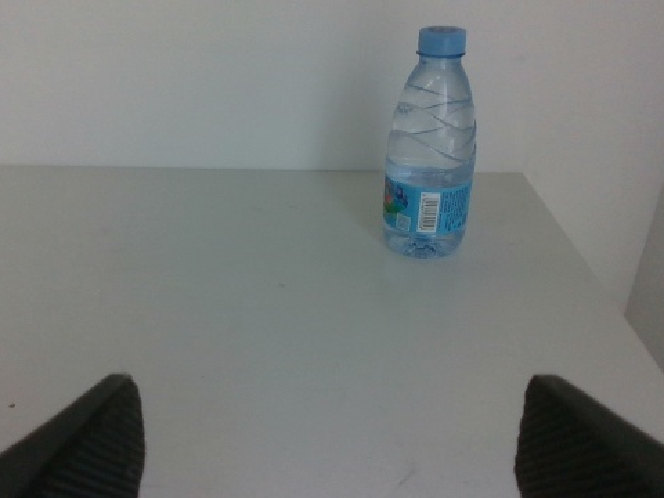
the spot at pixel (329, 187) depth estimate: 615 millimetres
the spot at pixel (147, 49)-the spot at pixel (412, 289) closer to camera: The spot at pixel (412, 289)
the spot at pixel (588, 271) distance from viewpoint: 491 millimetres
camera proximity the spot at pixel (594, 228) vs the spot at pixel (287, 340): The spot at pixel (287, 340)
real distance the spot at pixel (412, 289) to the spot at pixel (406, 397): 115 millimetres
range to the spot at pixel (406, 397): 357 millimetres
